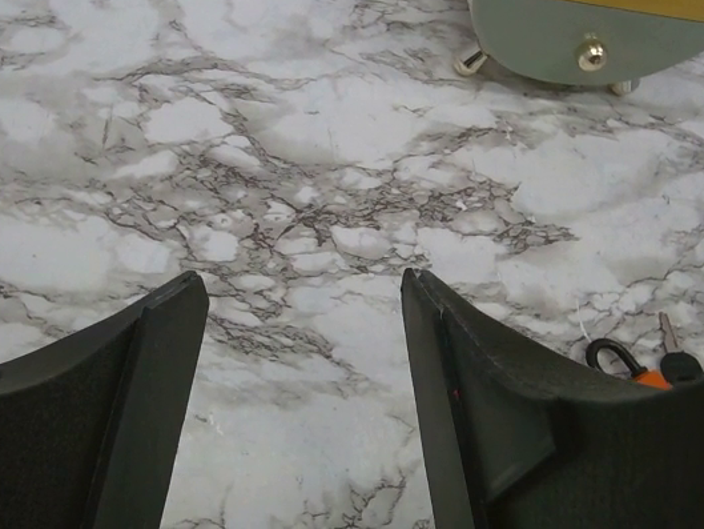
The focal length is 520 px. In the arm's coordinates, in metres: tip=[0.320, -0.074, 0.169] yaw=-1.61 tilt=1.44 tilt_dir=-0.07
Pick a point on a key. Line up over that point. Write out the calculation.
Key: at (679, 368)
Spot straight below the gripper: (255, 402)
Error right in the image ≈ 0.269 m
Error up in the image ≈ 0.028 m
Image right, in the arm's axes = (cos(yaw), sin(yaw)) = (cos(-1.61), sin(-1.61)) = (-0.039, -0.999)
Image up, in the arm's axes = (-sin(yaw), cos(yaw)) = (0.999, -0.039)
Move = error right * image right + error up * image up = 0.269 * (-0.039, -0.999) + 0.028 * (0.999, -0.039) = (0.017, -0.270) m
New position = tip + move = (0.320, -0.074) + (0.017, -0.270) = (0.337, -0.344) m
Distance to move = sqrt(0.017^2 + (-0.270)^2) = 0.271 m
Lined up to begin with (within 0.02 m)? 0.271 >= 0.02, so no
